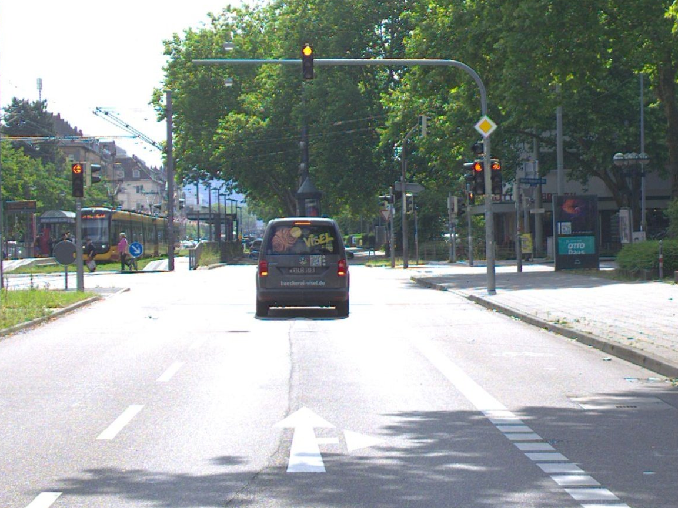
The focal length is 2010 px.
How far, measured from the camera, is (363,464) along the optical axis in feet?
43.5

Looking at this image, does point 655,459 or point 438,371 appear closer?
point 655,459

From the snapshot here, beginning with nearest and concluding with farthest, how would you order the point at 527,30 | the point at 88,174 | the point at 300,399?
the point at 300,399 → the point at 88,174 → the point at 527,30

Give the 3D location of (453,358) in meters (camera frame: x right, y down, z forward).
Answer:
(1.42, 1.29, 24.94)

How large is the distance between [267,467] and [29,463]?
1572mm

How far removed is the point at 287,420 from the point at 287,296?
20.7m

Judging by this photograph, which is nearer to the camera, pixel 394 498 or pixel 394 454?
pixel 394 498

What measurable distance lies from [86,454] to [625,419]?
17.0 ft

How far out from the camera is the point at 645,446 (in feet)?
47.8

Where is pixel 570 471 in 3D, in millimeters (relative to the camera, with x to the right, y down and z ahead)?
(1486, 1388, 12910)

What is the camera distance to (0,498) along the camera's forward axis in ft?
37.6

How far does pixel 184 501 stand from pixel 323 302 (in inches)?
1016

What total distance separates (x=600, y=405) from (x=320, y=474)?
6183 mm

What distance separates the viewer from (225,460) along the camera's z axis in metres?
13.5

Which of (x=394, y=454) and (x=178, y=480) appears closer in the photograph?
(x=178, y=480)

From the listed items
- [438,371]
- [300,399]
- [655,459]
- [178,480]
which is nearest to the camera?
[178,480]

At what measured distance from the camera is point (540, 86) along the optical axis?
6154 cm

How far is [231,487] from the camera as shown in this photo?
39.6 ft

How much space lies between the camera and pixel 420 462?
537 inches

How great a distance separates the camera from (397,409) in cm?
1772

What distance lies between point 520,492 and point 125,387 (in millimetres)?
8653

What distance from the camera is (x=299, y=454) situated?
1406 cm

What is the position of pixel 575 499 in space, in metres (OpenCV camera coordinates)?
(1.35, 1.39, 11.43)
